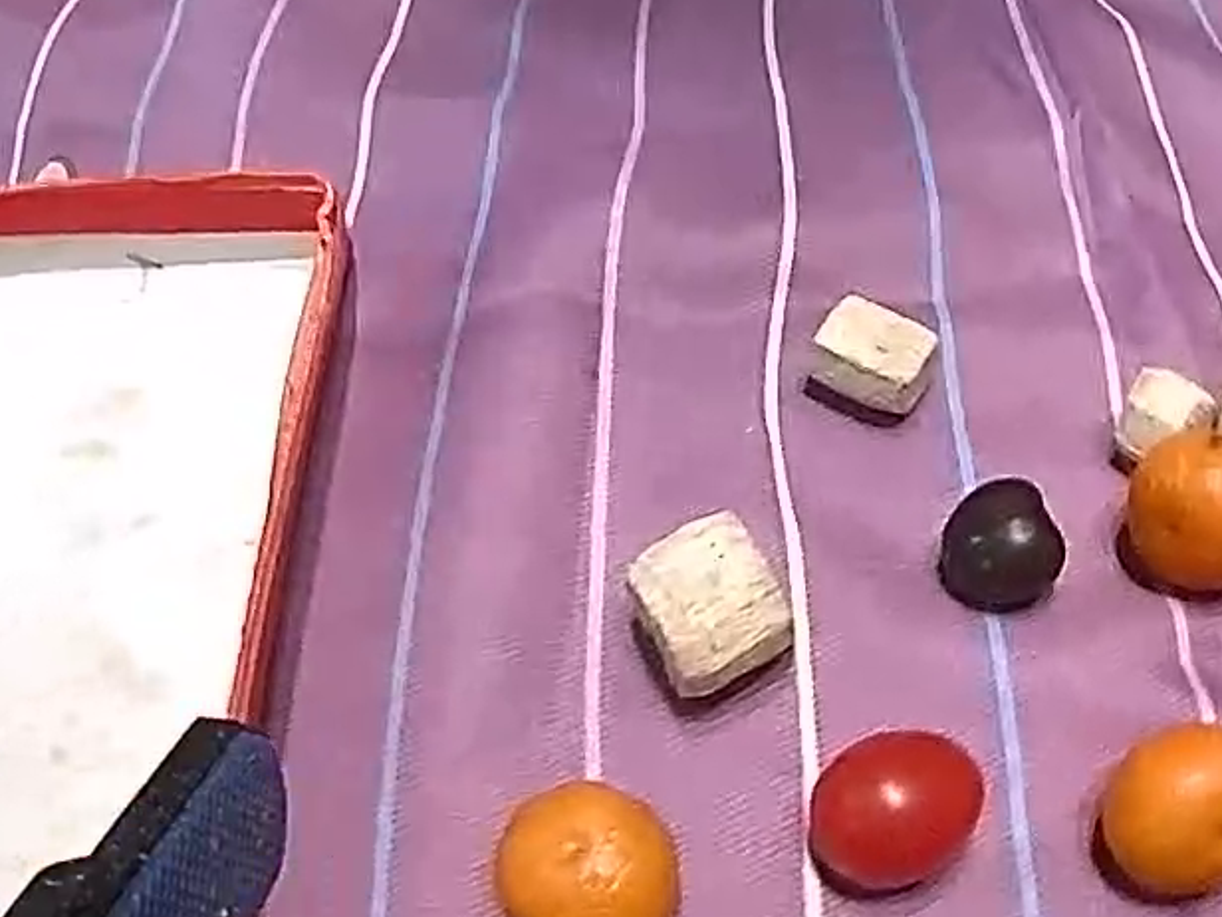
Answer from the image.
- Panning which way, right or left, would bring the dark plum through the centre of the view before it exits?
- right
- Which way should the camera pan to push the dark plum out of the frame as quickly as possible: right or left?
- left
